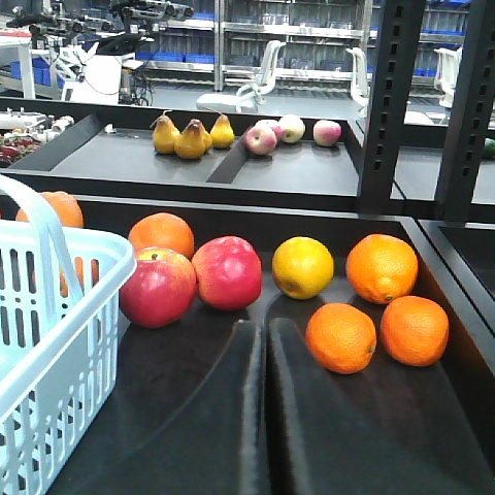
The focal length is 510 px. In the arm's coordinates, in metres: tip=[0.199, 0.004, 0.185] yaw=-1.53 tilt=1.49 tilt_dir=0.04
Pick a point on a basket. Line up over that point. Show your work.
Basket: at (24, 427)
Where the gripper would land: below the picture
Error right in the picture ≈ -0.127 m
Error up in the picture ≈ 0.135 m
Picture right, in the arm's axes = (cos(yaw), sin(yaw)) = (cos(-1.53), sin(-1.53)) = (0.041, -0.999)
Picture up, in the arm's axes = (-sin(yaw), cos(yaw)) = (0.999, 0.041)
Move = error right * picture right + error up * picture up = -0.127 * (0.041, -0.999) + 0.135 * (0.999, 0.041) = (0.130, 0.132) m
Target = tip + move = (0.199, 0.004) + (0.130, 0.132) = (0.329, 0.136) m
Distance to move = sqrt(0.130^2 + 0.132^2) = 0.185 m
Lined up before moving (within 0.02 m)? 0.185 >= 0.02, so no
